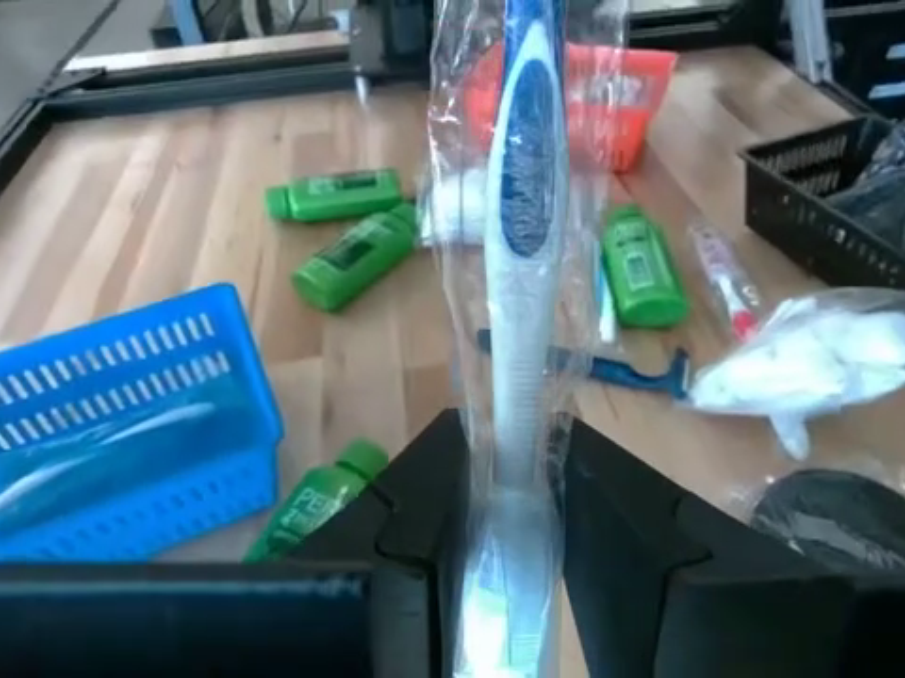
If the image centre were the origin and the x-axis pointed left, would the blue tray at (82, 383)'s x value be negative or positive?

positive

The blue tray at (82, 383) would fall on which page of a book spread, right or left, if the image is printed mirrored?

right

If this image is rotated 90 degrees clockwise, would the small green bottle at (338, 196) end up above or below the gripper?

above

